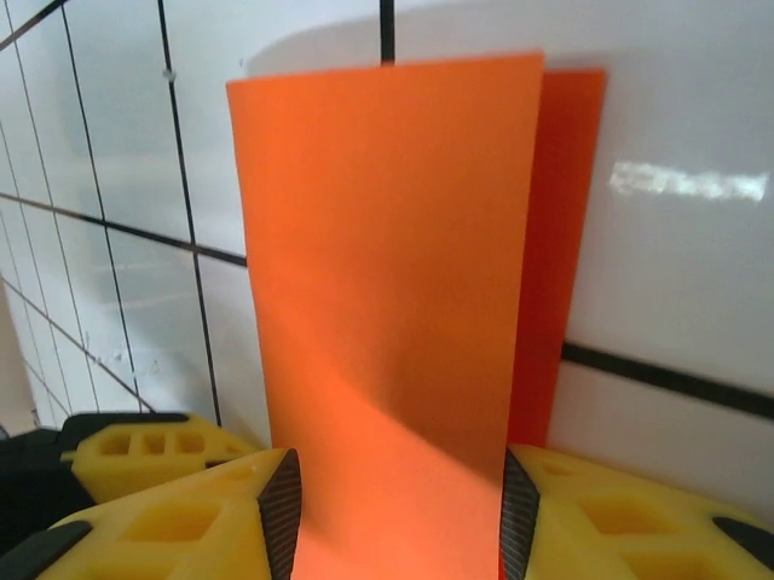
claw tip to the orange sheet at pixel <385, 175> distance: 5.7 cm
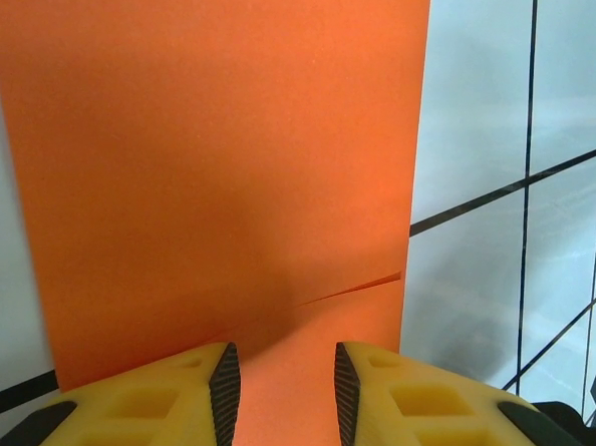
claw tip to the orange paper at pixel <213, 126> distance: 5.6 cm
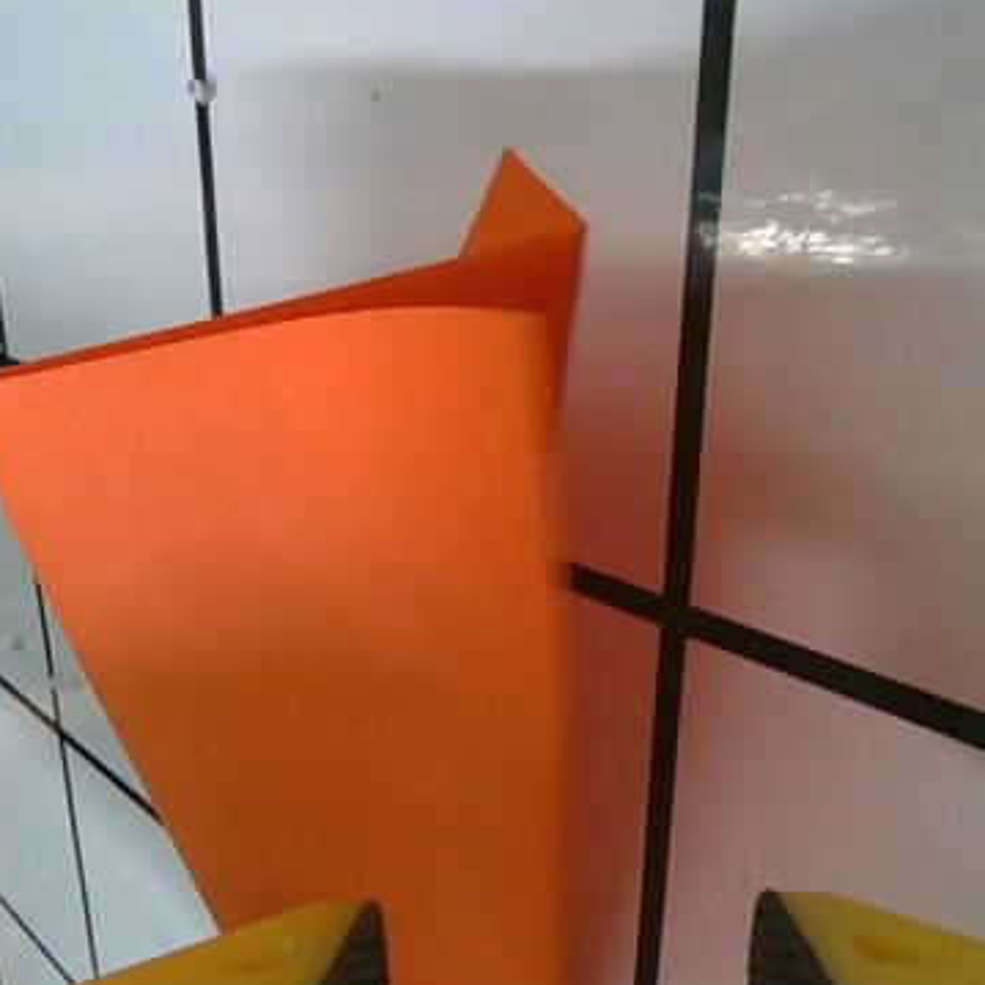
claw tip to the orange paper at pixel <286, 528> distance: 5.4 cm
